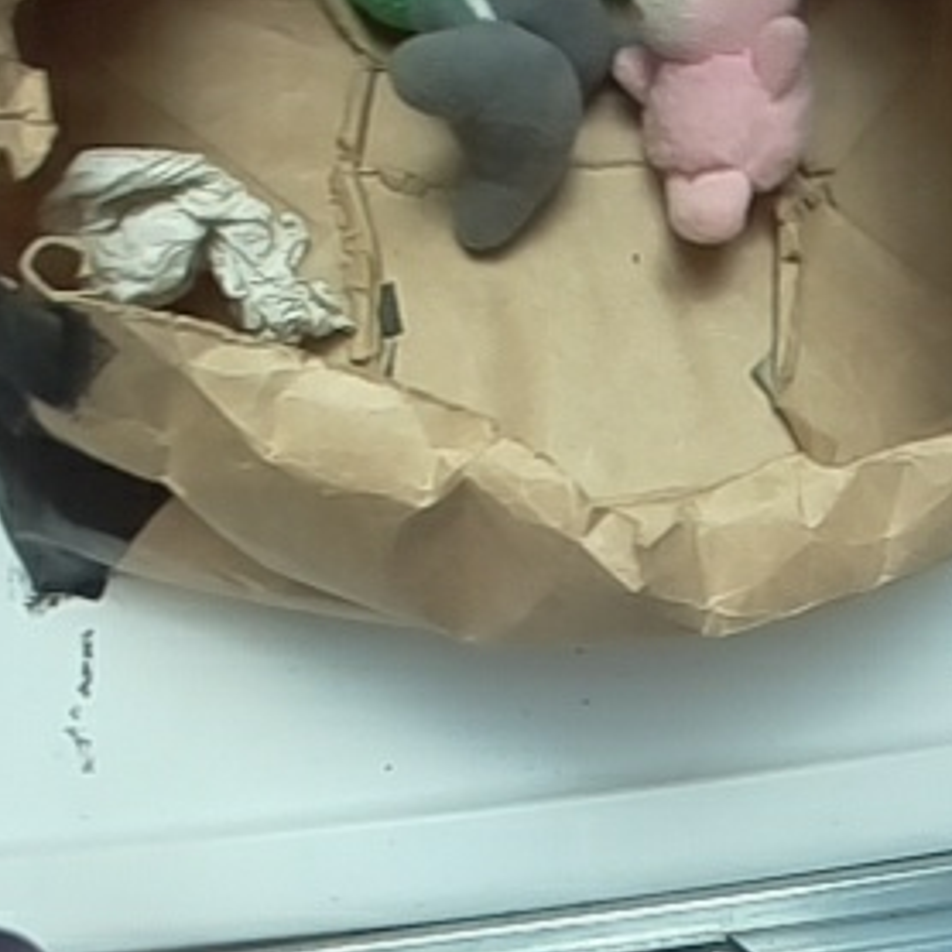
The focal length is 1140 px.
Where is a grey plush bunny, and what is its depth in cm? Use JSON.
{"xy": [508, 66], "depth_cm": 26.2}
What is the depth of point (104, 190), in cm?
25.5
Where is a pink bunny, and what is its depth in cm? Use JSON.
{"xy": [714, 70], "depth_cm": 26.7}
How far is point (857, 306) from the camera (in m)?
0.294
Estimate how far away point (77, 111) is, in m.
0.301
